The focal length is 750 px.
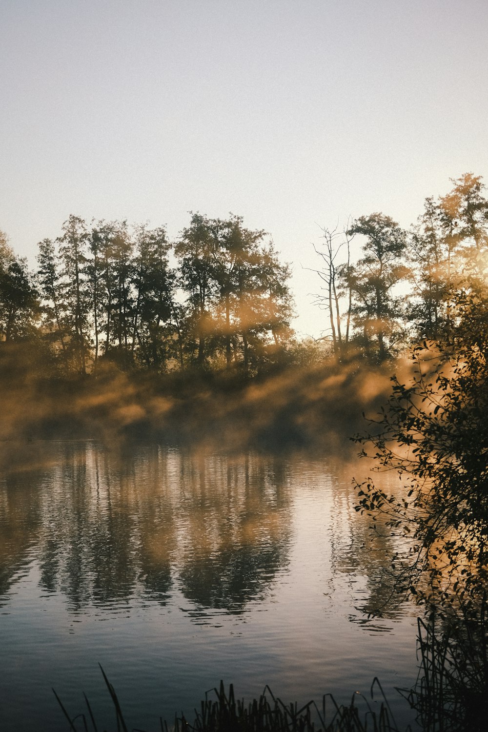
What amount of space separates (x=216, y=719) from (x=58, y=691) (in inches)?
162

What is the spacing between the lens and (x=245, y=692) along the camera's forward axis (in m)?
9.85

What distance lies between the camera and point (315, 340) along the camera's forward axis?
6044 centimetres

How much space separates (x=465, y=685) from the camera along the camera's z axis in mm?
7363

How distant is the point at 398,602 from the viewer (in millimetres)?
13883

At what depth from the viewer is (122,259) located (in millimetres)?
73500

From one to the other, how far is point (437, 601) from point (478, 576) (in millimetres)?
3719

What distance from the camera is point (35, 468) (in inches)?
1550

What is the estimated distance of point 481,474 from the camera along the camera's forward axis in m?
10.2

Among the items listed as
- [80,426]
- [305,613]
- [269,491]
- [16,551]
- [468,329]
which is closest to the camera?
[468,329]

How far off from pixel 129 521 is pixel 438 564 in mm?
10442

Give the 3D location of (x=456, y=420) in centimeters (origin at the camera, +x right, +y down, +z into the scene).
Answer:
(291, 75, 1027)

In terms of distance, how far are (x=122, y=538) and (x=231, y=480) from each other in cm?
1321

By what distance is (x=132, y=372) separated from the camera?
70.1 meters

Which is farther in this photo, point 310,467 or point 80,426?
point 80,426

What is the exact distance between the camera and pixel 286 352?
66.2 metres

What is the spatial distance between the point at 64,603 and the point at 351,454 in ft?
103

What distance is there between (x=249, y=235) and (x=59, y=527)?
51726mm

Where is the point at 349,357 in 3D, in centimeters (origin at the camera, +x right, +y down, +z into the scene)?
(835, -64, 5916)

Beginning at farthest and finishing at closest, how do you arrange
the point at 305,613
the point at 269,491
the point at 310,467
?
the point at 310,467 → the point at 269,491 → the point at 305,613

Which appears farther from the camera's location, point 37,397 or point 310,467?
point 37,397

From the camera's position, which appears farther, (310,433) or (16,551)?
(310,433)

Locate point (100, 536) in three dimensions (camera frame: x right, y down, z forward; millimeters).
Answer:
(-4069, 4816, 21203)
